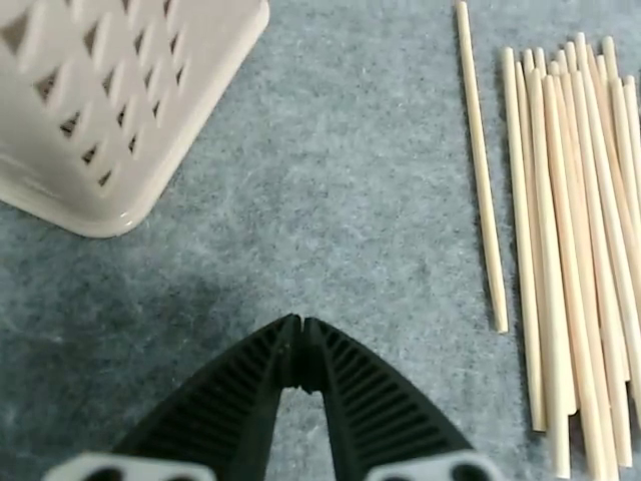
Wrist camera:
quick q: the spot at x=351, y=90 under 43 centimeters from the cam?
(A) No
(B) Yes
B

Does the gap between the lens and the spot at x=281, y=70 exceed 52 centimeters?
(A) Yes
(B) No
B

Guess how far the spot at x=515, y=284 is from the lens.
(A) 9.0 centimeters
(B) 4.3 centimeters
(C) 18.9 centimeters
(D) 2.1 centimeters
C

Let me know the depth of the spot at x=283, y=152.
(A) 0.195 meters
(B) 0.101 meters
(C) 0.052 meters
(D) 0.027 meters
A

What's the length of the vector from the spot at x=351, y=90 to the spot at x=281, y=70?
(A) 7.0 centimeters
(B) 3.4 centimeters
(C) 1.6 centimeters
B

